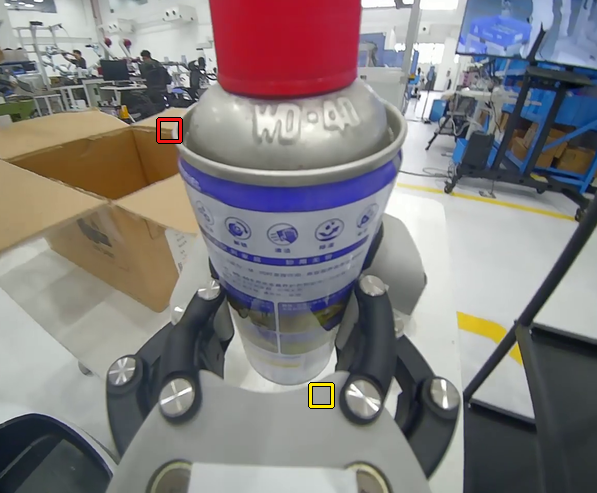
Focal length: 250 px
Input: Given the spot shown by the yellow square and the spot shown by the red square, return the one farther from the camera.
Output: the spot shown by the red square
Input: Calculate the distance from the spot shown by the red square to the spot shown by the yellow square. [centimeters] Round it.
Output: 51 cm
